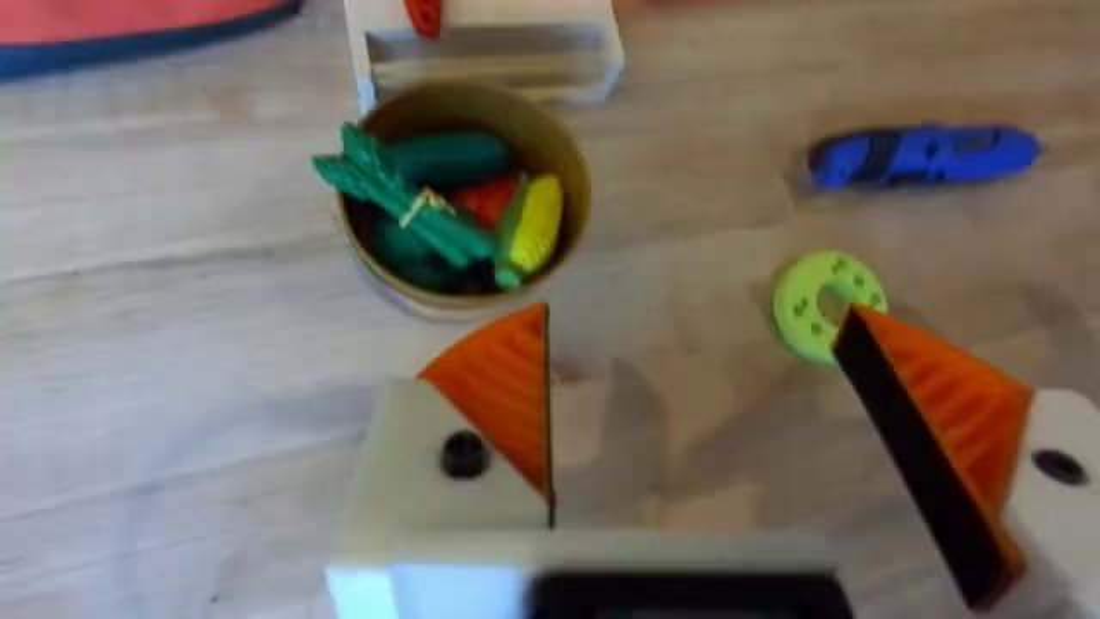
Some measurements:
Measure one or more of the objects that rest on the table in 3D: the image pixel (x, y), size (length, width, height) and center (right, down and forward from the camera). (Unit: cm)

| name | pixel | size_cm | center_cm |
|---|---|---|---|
| brown bowl | [538, 141] | [14.0, 13.2, 10.0] | [-5.5, -5.5, 39.7] |

